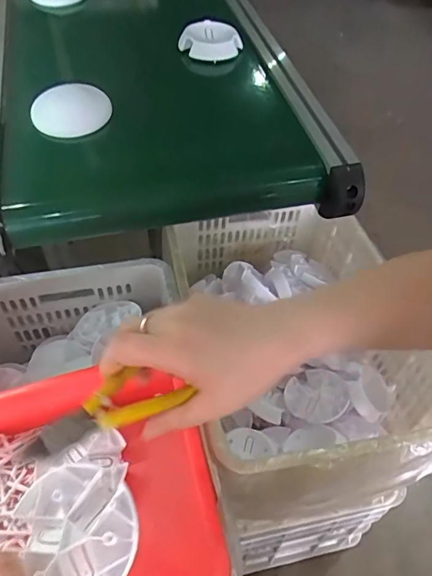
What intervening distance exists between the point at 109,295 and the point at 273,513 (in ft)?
1.418

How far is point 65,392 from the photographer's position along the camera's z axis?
559mm

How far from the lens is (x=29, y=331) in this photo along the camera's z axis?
0.796 meters

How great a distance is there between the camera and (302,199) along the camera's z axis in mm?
609

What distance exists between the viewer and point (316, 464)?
53.2 centimetres

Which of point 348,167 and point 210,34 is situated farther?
point 210,34

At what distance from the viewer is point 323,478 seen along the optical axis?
55.6cm

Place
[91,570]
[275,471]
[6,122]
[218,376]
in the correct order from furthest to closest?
[6,122] > [275,471] > [91,570] > [218,376]

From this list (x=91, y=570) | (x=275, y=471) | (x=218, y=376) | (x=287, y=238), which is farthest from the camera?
(x=287, y=238)

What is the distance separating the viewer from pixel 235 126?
1.242 m

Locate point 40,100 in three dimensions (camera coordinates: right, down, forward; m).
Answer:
(-0.241, -0.258, 0.608)

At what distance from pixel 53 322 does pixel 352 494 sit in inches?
22.13

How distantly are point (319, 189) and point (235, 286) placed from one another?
0.277m

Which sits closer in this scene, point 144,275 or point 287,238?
point 144,275

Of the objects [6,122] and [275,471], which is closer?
[275,471]

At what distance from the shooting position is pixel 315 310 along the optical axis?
0.336 meters

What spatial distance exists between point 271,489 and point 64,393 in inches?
11.36

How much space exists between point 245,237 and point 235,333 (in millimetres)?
679

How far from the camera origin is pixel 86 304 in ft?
2.566

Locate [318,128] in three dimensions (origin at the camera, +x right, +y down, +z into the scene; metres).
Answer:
(0.142, -0.220, 0.610)

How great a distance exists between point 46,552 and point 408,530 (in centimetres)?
98.8

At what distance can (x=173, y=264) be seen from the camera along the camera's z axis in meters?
0.736

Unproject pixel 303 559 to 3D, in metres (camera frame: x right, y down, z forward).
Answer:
(0.187, 0.582, 0.947)
